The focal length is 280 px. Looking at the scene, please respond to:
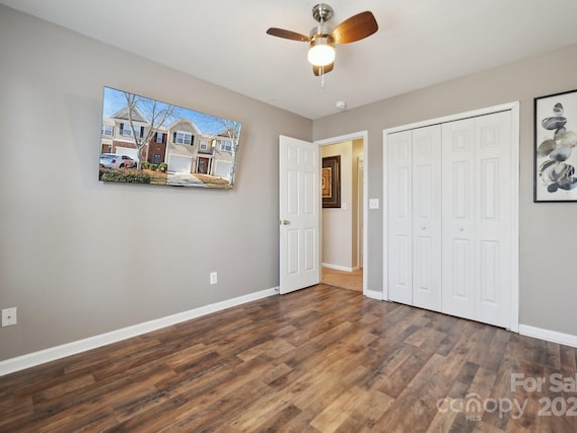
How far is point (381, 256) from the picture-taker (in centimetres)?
353

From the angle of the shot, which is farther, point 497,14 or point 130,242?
point 130,242

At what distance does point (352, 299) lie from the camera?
3.52 meters

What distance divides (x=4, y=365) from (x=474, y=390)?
10.4ft

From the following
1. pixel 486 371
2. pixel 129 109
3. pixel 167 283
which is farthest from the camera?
pixel 167 283

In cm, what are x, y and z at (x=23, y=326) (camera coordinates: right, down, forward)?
(-192, 80, 204)

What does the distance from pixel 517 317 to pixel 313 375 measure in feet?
6.78

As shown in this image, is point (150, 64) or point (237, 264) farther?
point (237, 264)

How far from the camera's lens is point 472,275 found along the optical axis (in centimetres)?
284

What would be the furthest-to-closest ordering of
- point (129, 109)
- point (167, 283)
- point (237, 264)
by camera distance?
point (237, 264)
point (167, 283)
point (129, 109)

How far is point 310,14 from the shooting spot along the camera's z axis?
6.58 ft

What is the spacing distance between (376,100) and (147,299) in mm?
3446

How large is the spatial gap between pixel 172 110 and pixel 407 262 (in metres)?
3.01

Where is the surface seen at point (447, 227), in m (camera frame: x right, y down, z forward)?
(1.72, 0.12, 2.99)

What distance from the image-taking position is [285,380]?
6.11 ft

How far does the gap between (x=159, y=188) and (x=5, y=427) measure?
1.87 meters

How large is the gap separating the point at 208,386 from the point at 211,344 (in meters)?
0.58

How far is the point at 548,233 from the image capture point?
7.93 feet

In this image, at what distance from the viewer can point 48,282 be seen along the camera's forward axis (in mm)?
2126

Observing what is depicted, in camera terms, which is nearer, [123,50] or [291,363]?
[291,363]

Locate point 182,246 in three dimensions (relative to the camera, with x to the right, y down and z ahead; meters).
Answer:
(-1.09, 0.31, 2.87)

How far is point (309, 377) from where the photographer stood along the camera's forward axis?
1.89m

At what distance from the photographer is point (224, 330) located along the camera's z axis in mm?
2660
